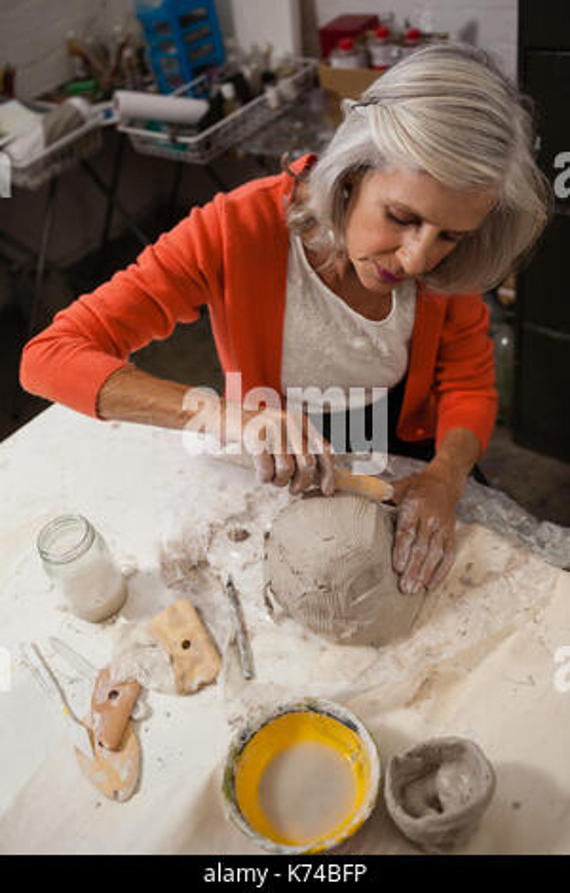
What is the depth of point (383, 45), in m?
2.562
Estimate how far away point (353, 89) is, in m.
2.598
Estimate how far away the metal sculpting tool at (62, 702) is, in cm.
110.9
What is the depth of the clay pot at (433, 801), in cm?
88.8
